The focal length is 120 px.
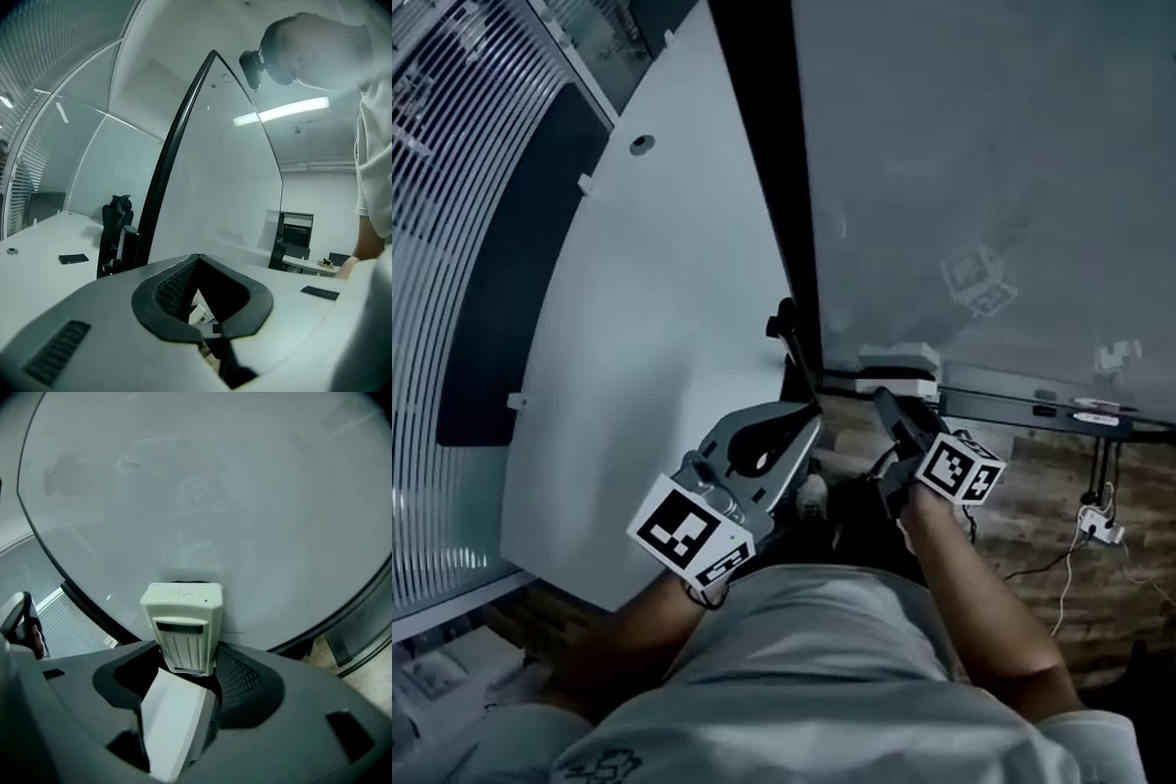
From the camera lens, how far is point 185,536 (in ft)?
0.28

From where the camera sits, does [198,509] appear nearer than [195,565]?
Yes

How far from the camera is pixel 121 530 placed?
90 mm

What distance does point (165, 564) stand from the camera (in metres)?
0.10

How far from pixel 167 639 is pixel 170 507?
0.10 m

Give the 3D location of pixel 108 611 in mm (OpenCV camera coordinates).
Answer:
(-143, 39, 159)

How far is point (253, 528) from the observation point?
7.6 centimetres

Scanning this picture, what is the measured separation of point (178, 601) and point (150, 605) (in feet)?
0.06

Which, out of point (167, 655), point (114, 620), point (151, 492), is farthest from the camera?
point (114, 620)

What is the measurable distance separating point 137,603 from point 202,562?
9.8cm

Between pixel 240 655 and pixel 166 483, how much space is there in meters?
0.13

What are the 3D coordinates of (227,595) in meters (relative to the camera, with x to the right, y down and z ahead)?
(0.034, 0.008, 0.122)

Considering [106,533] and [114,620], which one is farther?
[114,620]

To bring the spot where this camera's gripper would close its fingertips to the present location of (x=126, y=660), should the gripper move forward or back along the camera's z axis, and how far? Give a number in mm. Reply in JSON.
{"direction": "back", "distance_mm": 53}

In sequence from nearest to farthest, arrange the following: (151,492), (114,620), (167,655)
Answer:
(151,492) < (167,655) < (114,620)

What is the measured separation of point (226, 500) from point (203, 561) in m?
0.05

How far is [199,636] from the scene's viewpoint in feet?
0.25

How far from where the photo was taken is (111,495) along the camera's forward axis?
7.2cm

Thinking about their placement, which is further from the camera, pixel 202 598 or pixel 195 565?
pixel 195 565

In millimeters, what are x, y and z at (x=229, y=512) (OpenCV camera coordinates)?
(24, -54, 73)

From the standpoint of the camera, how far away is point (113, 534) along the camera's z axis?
0.09 m

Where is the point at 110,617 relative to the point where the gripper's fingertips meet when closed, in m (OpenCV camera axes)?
(-0.132, -0.001, 0.059)

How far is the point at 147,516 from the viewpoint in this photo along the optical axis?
0.08m

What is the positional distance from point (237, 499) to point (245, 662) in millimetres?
103

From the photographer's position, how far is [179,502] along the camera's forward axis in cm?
7.3

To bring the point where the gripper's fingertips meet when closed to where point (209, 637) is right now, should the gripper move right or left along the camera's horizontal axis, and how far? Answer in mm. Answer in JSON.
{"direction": "right", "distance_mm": 22}

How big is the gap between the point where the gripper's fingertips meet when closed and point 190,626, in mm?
45
